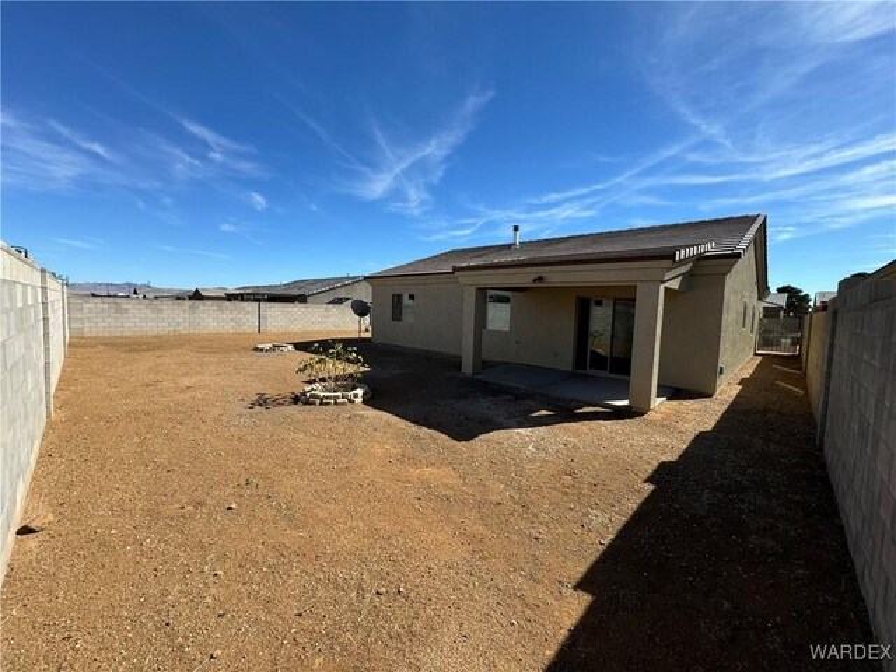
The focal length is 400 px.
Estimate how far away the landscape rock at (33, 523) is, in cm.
341.9
